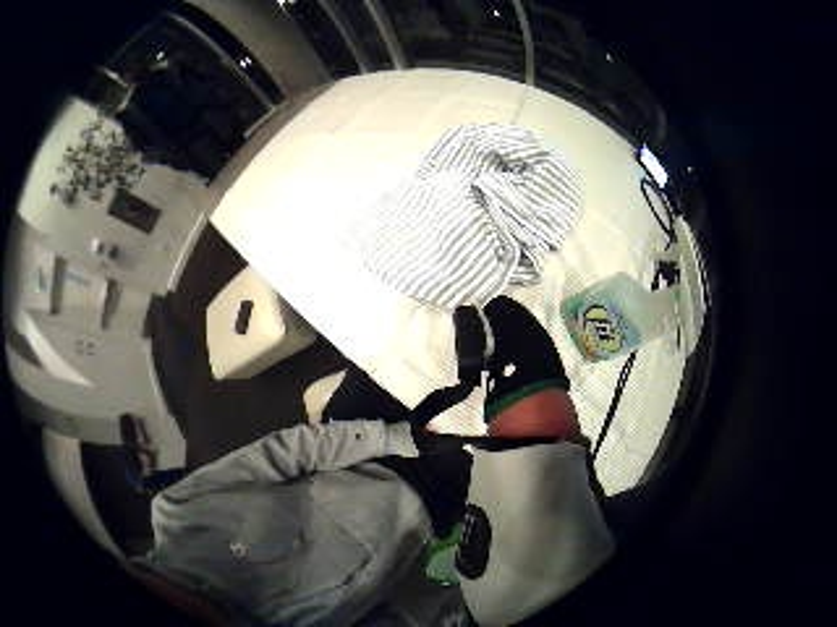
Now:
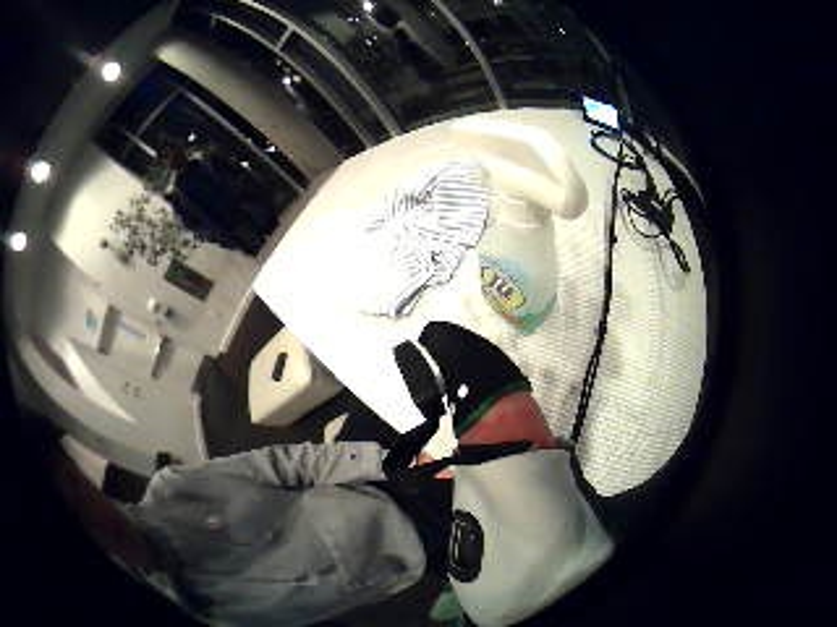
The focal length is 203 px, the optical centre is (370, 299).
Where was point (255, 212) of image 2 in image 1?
[216, 126]
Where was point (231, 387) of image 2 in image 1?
[182, 328]
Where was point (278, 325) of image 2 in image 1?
[238, 263]
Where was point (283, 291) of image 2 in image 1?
[261, 233]
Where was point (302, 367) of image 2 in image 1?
[271, 318]
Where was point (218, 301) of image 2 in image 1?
[165, 232]
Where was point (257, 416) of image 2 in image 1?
[220, 373]
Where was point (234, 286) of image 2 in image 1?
[184, 213]
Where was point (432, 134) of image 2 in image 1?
[483, 82]
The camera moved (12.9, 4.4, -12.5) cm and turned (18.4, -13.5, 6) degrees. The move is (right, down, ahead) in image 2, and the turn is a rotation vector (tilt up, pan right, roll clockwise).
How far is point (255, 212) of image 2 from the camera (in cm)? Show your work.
In image 1: (216, 126)
Lens distortion: too large to triangulate
Estimated depth ≈ 117.6 cm
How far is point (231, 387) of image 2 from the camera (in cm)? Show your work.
In image 1: (182, 328)
Lens distortion: too large to triangulate
Estimated depth ≈ 181.6 cm
